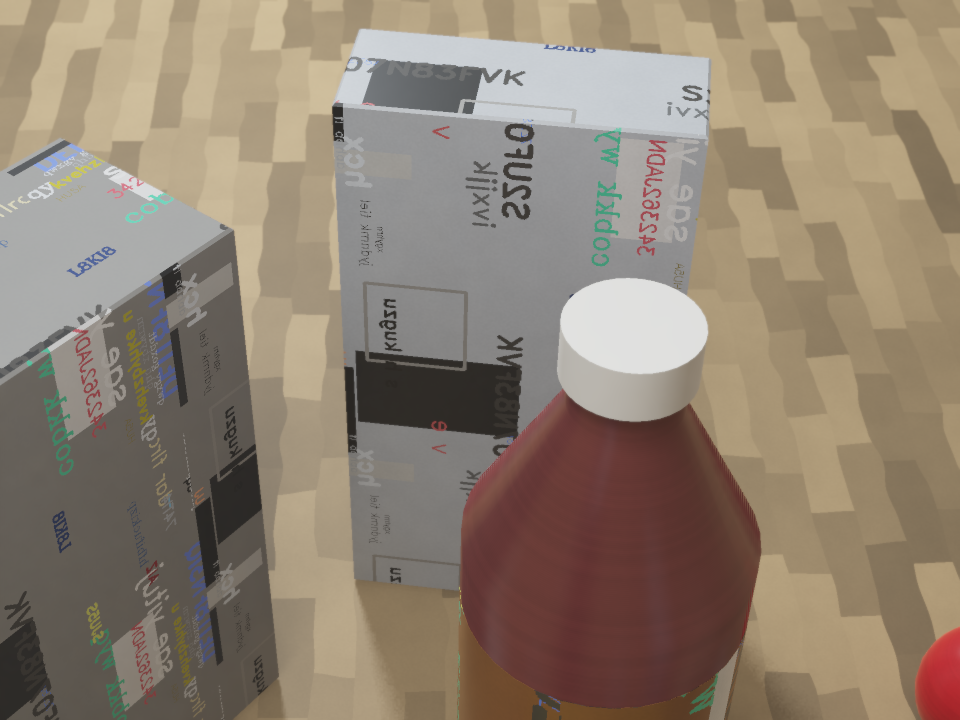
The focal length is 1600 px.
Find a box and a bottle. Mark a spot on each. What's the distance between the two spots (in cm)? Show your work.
Box: pixel (487, 252), depth ≈ 44.1 cm
Bottle: pixel (609, 533), depth ≈ 33.6 cm
Gap in the image plane ≈ 7.0 cm
Depth gap = 44.1 - 33.6 = 10.5 cm
Straight-line distance = sqrt(gap in the image plane^2 + depth gap^2) = sqrt(7.0^2 + 10.5^2) = 12.6 cm
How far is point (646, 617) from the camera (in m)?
0.34
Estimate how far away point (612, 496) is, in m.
0.33
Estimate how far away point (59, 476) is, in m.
0.38
